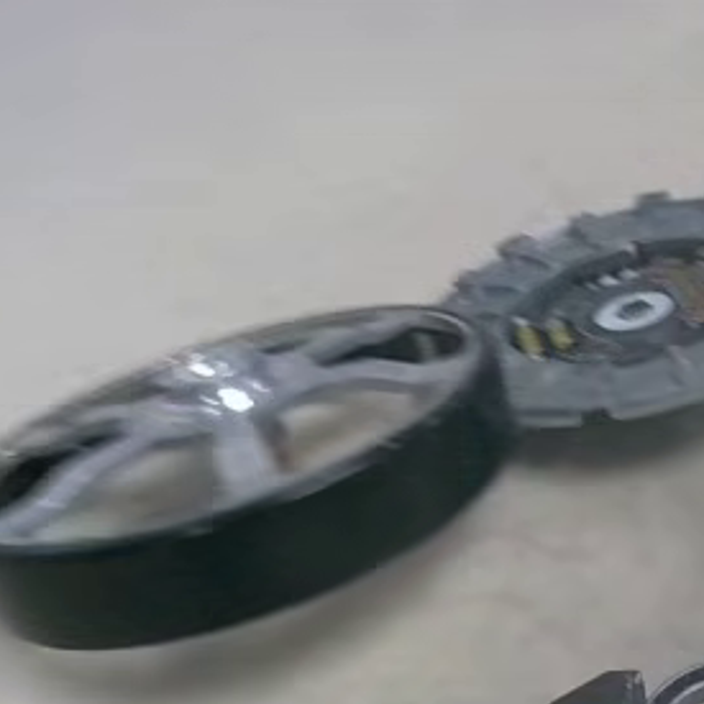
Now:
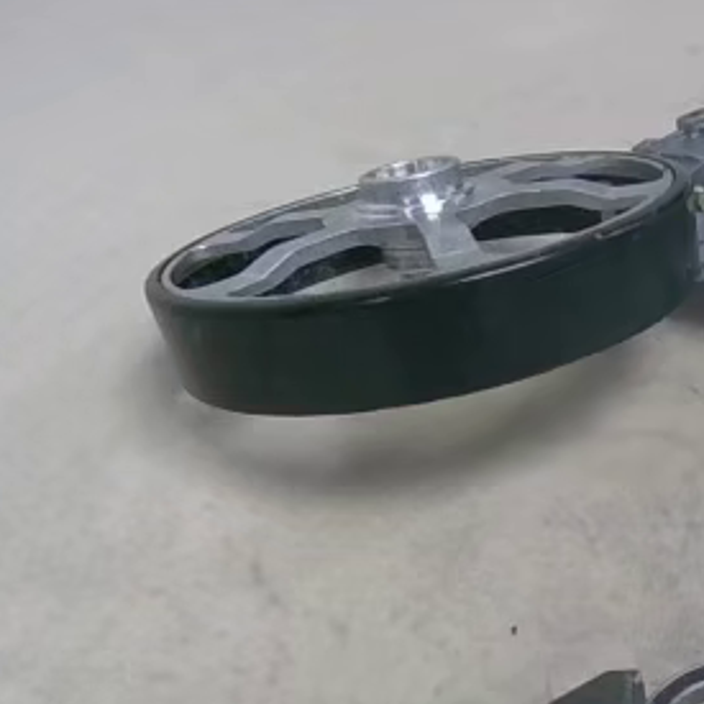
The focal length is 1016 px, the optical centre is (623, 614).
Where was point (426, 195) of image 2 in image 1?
[230, 392]
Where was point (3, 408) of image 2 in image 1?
out of view
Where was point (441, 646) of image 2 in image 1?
out of view
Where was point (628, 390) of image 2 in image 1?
[458, 548]
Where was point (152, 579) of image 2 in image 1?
out of view
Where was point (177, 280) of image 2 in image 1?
out of view
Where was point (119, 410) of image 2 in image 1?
out of view
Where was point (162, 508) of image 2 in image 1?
out of view
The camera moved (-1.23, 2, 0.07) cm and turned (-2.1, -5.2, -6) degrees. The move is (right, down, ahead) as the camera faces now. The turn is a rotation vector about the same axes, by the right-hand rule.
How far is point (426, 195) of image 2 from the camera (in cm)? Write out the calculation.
Match in image 1: (230, 392)
Lens distortion: small
Without the rotation = (230, 392) rotated by (2.1, 5.2, 6) degrees = (356, 325)
Parallax in y = 325 − 195 = 130 px
Pixels from centre = 325 − 614 = -289 px
Depth = (focal length × move down − pixels from centre × move ahead) / parallax = (1016 × 2 − (-289) × 0.07) / 130 = (2032 − (-20.23)) / 130 = 2052.23 / 130 = 15.8 cm
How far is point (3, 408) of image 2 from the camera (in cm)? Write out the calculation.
Match in image 1: out of view, so can't triangulate
Depth by eye ≈ 17.9 cm
